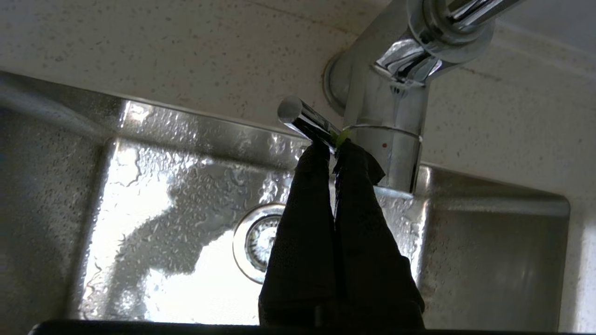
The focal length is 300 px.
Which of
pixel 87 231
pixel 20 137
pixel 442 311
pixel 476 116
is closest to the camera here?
pixel 20 137

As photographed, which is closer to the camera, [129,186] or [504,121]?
[504,121]

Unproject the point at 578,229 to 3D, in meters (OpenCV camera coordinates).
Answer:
(0.267, 0.054, 0.285)

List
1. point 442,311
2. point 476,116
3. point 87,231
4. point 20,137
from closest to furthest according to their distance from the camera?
point 20,137 < point 476,116 < point 87,231 < point 442,311

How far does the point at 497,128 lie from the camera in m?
0.26

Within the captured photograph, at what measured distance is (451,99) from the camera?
25.4 cm

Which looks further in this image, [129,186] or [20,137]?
[129,186]

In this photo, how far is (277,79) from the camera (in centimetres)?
22.5

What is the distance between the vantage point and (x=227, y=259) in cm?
41.2

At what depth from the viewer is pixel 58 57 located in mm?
198

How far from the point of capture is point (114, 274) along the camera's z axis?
38.0cm

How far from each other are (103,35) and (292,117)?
170mm

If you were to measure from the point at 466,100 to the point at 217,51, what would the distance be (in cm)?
20.7

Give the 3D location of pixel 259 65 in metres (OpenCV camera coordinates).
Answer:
(-0.028, -0.079, 0.223)

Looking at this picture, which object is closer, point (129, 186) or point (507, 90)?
point (507, 90)

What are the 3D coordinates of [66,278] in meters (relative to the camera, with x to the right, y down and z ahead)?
(-0.245, 0.112, 0.322)

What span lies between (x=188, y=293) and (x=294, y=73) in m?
0.33

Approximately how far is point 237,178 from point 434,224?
0.950 feet

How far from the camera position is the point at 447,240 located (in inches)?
17.02

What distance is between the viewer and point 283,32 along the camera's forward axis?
22.4 cm

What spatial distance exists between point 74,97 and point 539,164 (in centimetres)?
38.2

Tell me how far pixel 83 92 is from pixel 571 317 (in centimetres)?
46.9

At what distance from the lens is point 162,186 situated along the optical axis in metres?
0.39
